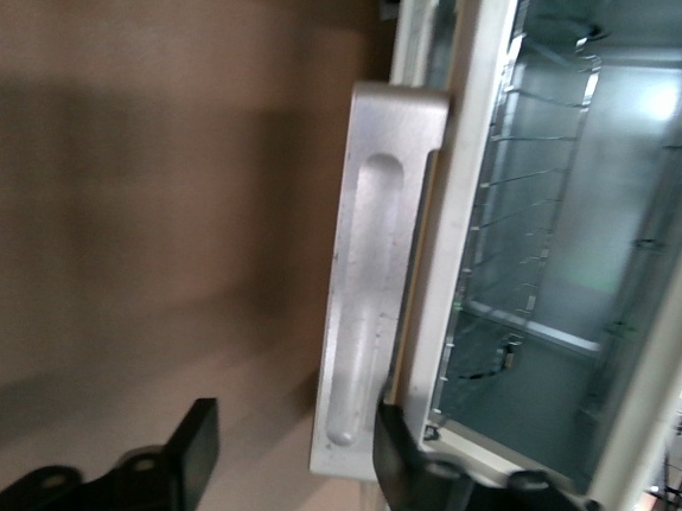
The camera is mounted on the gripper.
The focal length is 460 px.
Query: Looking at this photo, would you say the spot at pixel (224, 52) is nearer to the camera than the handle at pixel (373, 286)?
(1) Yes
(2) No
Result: (2)
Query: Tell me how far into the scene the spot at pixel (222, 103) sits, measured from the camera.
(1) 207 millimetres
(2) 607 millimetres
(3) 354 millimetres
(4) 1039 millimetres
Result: (1)
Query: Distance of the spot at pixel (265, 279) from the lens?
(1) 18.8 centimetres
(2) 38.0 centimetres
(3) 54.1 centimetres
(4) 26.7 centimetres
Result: (4)
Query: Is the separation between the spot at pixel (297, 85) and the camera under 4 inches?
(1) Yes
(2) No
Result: (2)
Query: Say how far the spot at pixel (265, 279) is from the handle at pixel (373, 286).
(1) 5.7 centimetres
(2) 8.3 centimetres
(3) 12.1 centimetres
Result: (3)
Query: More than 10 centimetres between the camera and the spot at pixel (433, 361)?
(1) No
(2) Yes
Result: (2)
